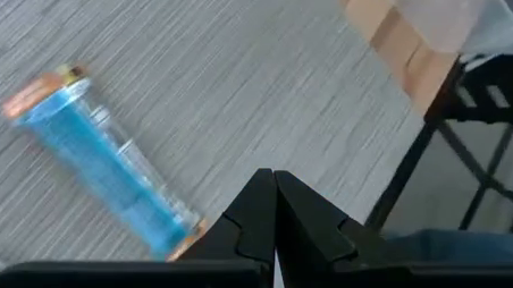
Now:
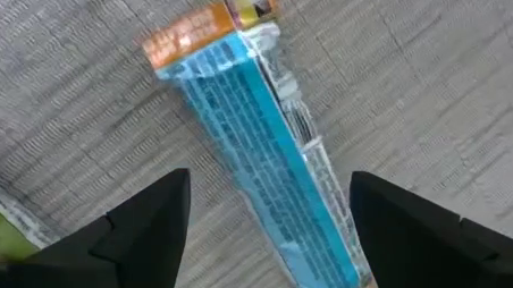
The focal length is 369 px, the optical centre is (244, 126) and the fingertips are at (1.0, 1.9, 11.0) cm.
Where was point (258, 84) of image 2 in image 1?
[78, 117]
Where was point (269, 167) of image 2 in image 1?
[101, 164]
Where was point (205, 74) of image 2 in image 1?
[46, 115]
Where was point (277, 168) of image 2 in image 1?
[106, 164]
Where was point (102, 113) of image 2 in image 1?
out of view
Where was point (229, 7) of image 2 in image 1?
[56, 74]
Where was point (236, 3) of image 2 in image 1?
[60, 72]
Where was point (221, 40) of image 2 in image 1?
[54, 94]
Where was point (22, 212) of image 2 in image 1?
out of view
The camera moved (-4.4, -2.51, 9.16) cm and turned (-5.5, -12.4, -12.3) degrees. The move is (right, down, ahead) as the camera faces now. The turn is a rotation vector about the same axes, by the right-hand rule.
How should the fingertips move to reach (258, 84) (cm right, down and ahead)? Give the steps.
Same point in image 1: (78, 117)
Lens distortion: small
Without the rotation = (78, 117) rotated by (5.5, 12.4, 12.3) degrees = (174, 58)
Parallax in x = 174 - 258 = -84 px
Pixels from centre = 174 - 244 = -70 px
Depth = (focal length * move right - pixels from centre * move ahead) / parallax = (369 * (-4.4) - (-70) * 9.16) / (-84) = (-1623.6 - (-641.2)) / (-84) = -982.4 / (-84) = 11.7 cm
Right of the camera = (x - centre x) * depth / focal length = (258 - 244) * 11.7 / 369 = 0.4 cm
Down from the camera = (y - centre y) * depth / focal length = (84 - 126) * 11.7 / 369 = -1.3 cm
From the fingertips = (right, down, depth) - fingertips = (0.4, -1.3, 11.7) - (1.0, 1.9, 11.0) = (-0.6, -3.2, 0.7) cm
Would closing now pinch that exact spot? no
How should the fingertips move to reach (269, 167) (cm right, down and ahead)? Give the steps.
Same point in image 1: (101, 164)
Lens distortion: small
Without the rotation = (101, 164) rotated by (5.5, 12.4, 12.3) degrees = (186, 106)
Parallax in x = 186 - 269 = -83 px
Pixels from centre = 186 - 244 = -58 px
Depth = (focal length * move right - pixels from centre * move ahead) / parallax = (369 * (-4.4) - (-58) * 9.16) / (-83) = (-1623.6 - (-531.28)) / (-83) = -1092.32 / (-83) = 13.2 cm
Right of the camera = (x - centre x) * depth / focal length = (269 - 244) * 13.2 / 369 = 0.9 cm
Down from the camera = (y - centre y) * depth / focal length = (167 - 126) * 13.2 / 369 = 1.5 cm
From the fingertips = (right, down, depth) - fingertips = (0.9, 1.5, 13.2) - (1.0, 1.9, 11.0) = (-0.1, -0.4, 2.2) cm
Would closing now pinch that exact spot? no
